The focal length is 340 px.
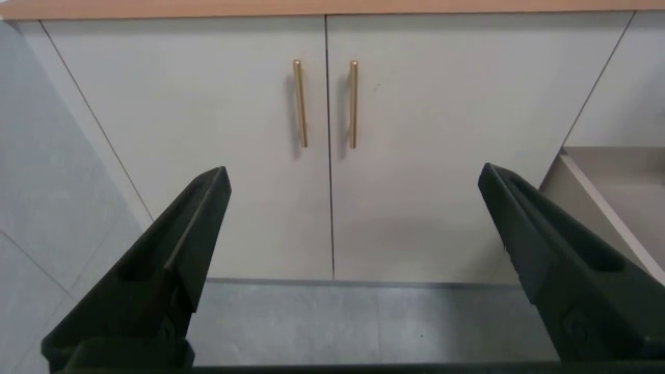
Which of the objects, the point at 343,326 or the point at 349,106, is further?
the point at 343,326

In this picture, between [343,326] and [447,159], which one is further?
[343,326]

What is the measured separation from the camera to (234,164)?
0.614m

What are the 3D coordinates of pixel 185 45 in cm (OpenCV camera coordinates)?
(-19.8, -20.1, 46.8)

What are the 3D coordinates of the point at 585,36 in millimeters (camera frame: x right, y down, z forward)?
(344, -206, 449)

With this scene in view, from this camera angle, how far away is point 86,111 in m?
0.545

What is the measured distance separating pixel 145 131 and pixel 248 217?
25.2 centimetres

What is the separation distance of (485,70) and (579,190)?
271mm

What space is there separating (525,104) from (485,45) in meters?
0.127

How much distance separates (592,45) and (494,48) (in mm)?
133

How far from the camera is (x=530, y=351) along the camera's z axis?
83.1 cm

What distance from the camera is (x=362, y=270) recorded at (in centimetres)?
83.7

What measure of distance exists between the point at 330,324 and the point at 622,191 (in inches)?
27.65

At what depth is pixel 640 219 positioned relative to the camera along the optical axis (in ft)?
2.237

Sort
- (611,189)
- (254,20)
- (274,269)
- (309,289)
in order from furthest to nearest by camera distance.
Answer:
1. (309,289)
2. (274,269)
3. (611,189)
4. (254,20)

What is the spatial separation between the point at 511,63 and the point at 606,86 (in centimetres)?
15.7

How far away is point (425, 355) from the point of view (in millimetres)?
825

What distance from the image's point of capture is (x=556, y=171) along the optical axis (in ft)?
2.034

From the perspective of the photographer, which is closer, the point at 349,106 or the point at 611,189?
the point at 349,106

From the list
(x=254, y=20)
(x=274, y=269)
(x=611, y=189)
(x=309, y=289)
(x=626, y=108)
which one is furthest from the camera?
(x=309, y=289)

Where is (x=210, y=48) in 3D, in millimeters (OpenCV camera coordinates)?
(-165, -198, 471)

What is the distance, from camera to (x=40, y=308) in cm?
51.0

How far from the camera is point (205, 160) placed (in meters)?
0.607
